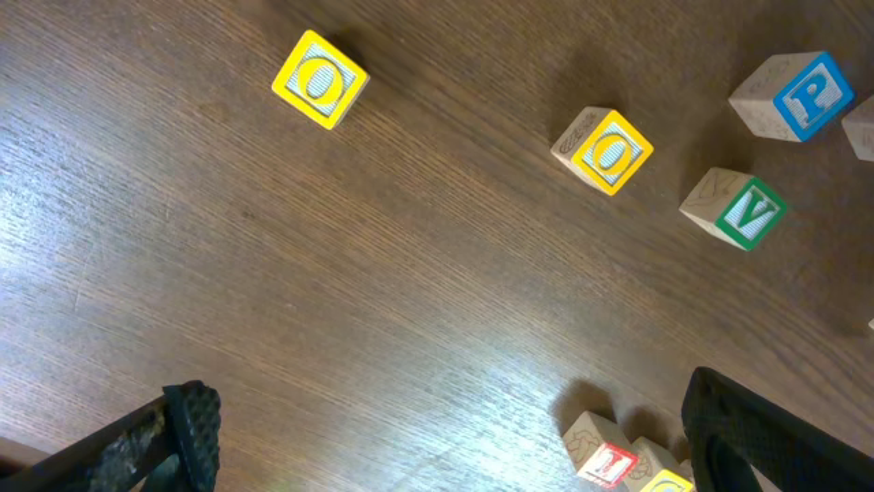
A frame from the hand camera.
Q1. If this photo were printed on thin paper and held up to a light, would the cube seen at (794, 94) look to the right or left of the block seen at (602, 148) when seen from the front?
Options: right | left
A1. right

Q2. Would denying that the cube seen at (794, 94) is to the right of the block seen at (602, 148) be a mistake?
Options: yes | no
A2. yes

